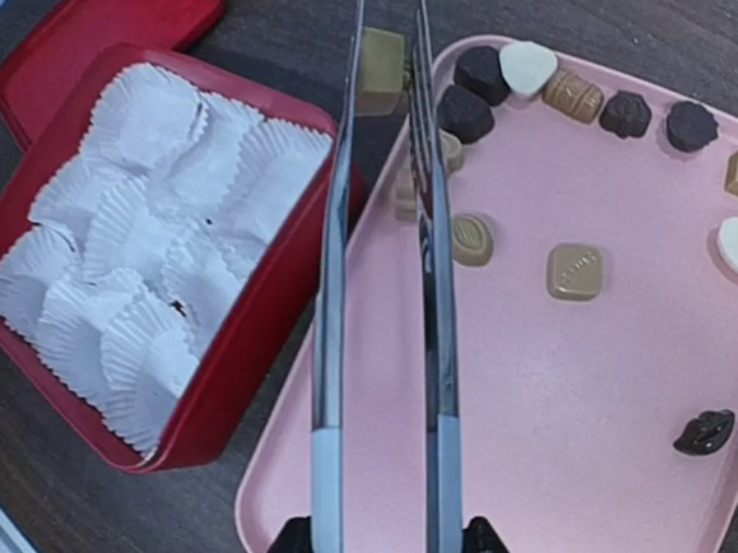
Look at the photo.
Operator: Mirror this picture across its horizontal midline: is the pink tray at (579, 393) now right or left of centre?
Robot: right
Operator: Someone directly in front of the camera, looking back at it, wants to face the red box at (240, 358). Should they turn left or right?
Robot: right
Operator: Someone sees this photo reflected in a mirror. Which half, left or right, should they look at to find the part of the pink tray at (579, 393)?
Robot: left
